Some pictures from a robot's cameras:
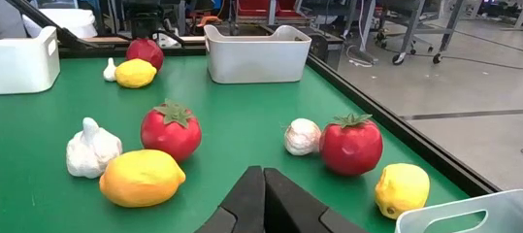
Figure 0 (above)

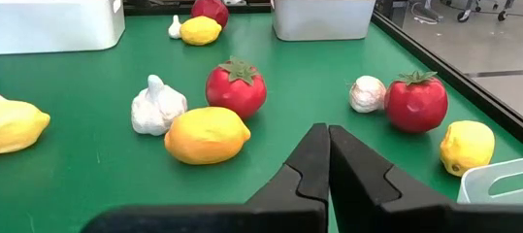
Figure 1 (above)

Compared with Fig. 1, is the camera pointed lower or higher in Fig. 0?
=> higher
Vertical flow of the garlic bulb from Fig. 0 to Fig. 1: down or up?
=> up
